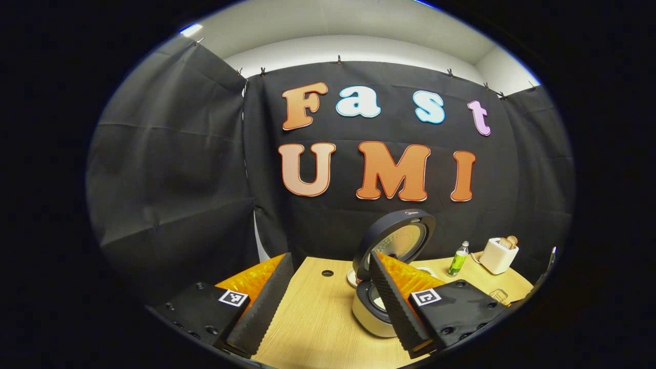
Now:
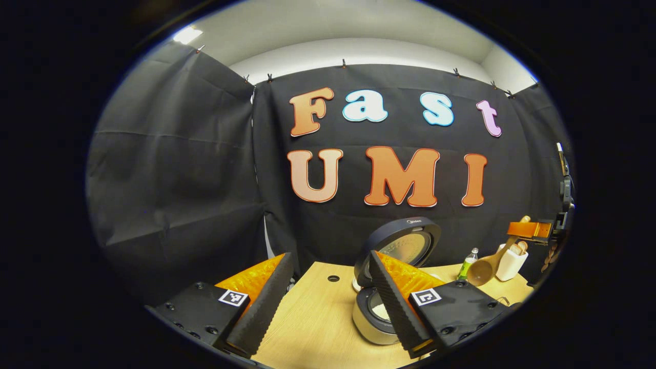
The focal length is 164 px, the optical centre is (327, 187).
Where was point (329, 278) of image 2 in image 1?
[323, 272]
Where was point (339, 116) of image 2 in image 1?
[332, 111]
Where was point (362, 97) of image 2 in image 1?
[355, 93]
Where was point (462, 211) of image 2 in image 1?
[450, 205]
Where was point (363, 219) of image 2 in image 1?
[355, 212]
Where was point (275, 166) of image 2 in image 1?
[265, 159]
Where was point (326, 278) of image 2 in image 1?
[320, 272]
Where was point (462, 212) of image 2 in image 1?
[450, 207]
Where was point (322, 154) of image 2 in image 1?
[314, 147]
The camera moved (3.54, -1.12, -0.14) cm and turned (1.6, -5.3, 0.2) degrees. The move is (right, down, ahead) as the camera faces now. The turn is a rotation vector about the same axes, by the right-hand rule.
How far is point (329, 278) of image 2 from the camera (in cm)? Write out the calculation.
In image 1: (323, 272)
Lens distortion: too large to triangulate
Estimated depth ≈ 69.8 cm
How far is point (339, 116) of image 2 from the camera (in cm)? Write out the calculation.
In image 1: (332, 111)
Lens distortion: too large to triangulate
Estimated depth ≈ 82.6 cm
